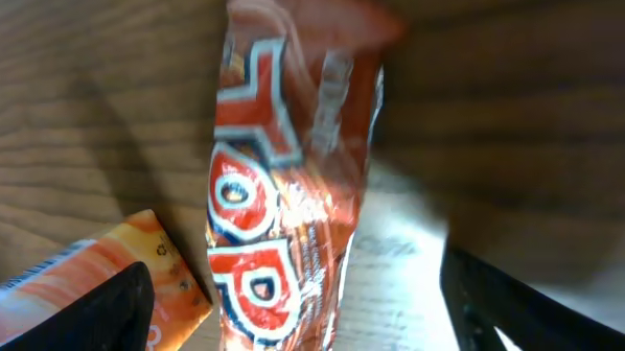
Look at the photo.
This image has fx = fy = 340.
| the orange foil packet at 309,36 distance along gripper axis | 1 cm |
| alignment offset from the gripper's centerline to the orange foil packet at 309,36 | 1 cm to the right, then 7 cm up |
